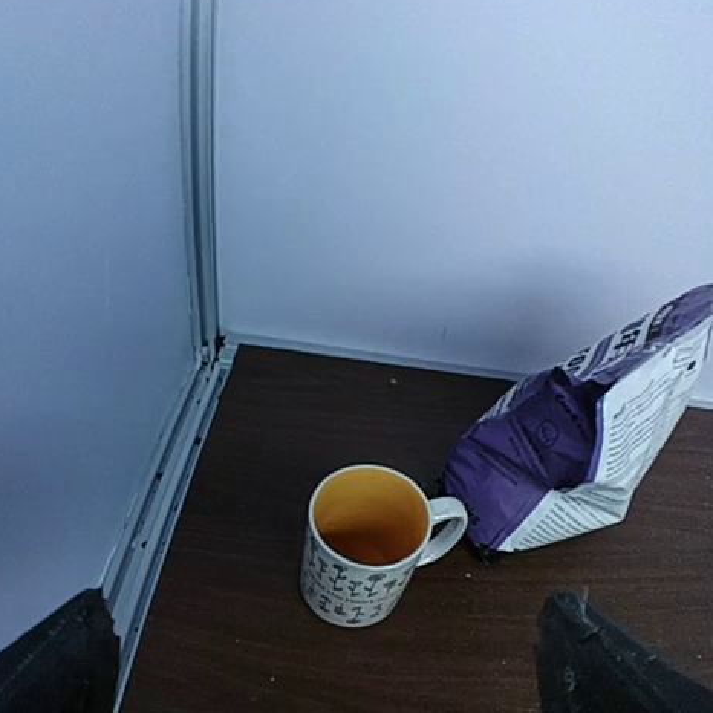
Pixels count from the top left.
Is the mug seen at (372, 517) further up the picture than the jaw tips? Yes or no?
Yes.
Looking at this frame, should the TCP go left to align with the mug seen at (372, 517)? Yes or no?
No.
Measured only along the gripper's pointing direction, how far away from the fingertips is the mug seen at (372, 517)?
~24.3 centimeters.
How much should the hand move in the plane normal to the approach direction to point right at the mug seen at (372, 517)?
Right: 3.6 centimeters, down: 18.6 centimeters.
